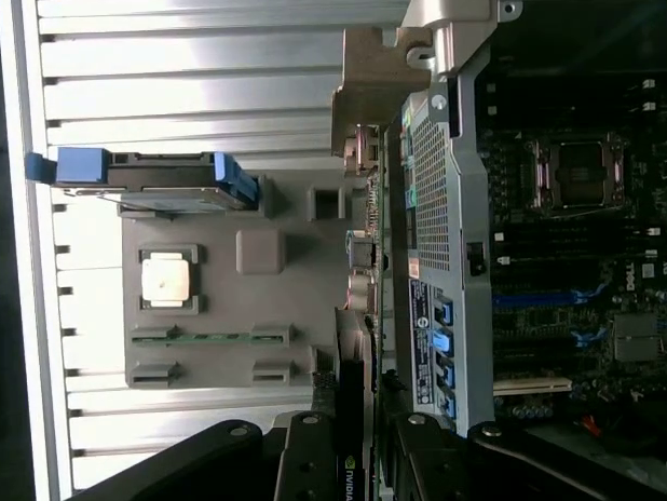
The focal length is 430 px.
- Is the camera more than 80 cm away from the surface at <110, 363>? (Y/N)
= N
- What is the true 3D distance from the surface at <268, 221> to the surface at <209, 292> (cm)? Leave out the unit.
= 8.7
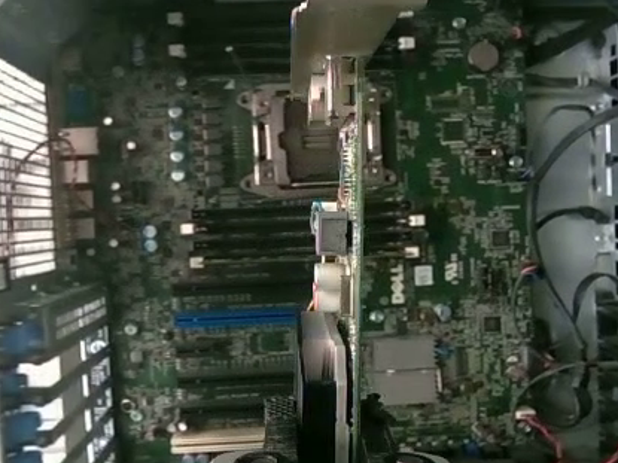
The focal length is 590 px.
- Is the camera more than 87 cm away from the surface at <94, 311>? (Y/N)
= N
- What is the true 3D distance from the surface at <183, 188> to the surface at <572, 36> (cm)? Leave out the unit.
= 28.9
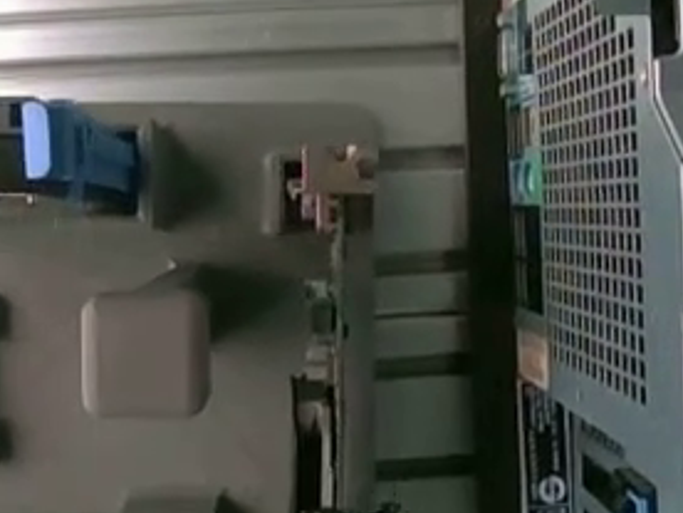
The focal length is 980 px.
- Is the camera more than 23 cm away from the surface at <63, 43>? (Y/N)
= Y
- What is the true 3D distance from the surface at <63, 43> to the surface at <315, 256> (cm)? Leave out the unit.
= 12.6
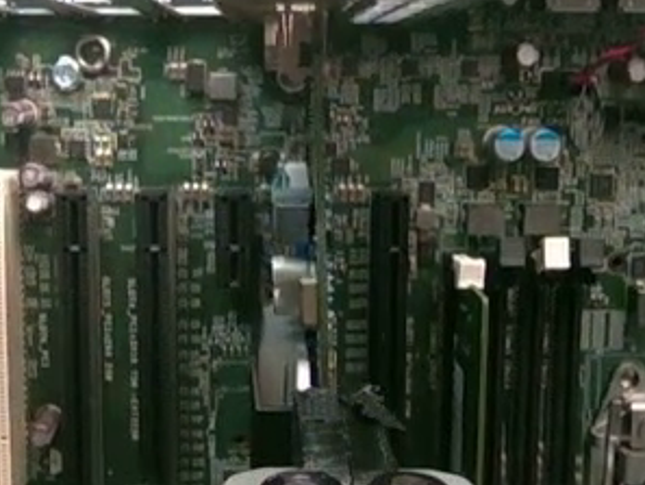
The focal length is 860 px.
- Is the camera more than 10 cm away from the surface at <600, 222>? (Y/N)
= Y
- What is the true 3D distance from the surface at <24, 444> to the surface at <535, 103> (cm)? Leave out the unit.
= 16.2
